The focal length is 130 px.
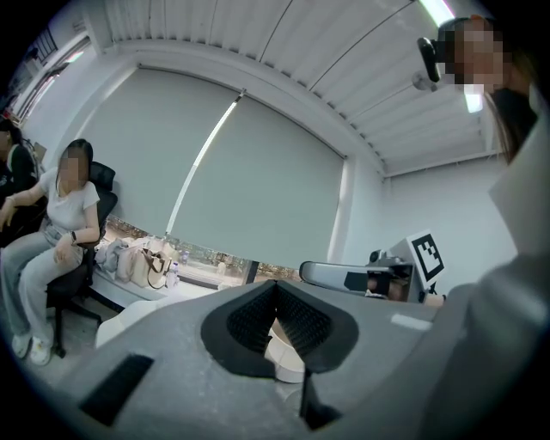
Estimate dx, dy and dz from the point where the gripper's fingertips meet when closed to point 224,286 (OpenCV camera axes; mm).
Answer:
(-417, 517, 824)

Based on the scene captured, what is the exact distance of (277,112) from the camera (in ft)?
4.671

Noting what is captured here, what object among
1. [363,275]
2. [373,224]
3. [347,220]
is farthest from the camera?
[373,224]

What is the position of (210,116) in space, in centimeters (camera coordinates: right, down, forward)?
(-68.9, -105.3, 108.8)

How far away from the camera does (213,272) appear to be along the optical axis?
1373 mm

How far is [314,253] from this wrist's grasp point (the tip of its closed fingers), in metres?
1.532

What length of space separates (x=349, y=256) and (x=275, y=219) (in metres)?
1.067

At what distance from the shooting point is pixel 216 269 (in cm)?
139.9

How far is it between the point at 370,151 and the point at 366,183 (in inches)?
23.72

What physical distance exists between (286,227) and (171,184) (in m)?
1.178

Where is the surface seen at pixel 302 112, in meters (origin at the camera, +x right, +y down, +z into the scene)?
(0.350, -1.369, 1.425)

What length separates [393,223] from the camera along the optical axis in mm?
1778

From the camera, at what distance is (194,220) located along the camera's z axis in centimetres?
101.3

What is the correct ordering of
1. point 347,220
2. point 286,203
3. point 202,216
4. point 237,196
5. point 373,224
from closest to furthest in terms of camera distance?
point 202,216, point 237,196, point 286,203, point 347,220, point 373,224

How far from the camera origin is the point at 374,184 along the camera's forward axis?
6.362 feet

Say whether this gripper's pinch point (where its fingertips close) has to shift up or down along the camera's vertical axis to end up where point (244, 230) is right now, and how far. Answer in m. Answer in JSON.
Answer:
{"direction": "down", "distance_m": 0.084}

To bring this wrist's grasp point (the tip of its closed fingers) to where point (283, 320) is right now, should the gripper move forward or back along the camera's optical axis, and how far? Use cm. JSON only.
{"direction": "back", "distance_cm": 2.0}

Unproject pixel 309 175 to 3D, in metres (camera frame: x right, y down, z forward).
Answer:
(0.429, -0.504, 1.555)

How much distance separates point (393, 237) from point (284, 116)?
98.18 inches

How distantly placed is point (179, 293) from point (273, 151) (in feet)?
5.335

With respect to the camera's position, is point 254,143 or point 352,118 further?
point 352,118

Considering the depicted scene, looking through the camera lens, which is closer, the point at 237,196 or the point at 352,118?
the point at 237,196

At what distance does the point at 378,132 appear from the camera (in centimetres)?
150.9

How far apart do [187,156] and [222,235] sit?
31.49 inches

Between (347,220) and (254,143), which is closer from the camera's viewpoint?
(254,143)

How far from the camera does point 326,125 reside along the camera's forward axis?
1.538 metres

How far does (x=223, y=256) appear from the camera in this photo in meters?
1.442
